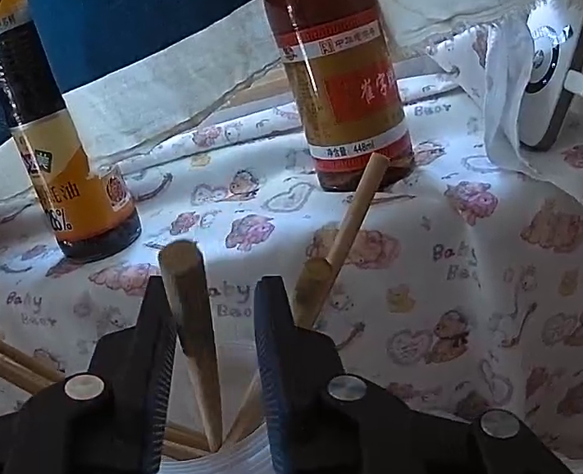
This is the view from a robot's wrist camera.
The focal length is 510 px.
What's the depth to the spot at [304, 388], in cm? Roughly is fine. 9 cm
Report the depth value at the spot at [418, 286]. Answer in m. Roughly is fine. 0.28 m
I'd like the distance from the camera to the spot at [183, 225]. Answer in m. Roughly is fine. 0.33 m
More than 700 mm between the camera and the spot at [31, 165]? no
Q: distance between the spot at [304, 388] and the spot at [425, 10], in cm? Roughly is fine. 22 cm
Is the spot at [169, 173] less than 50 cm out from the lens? yes
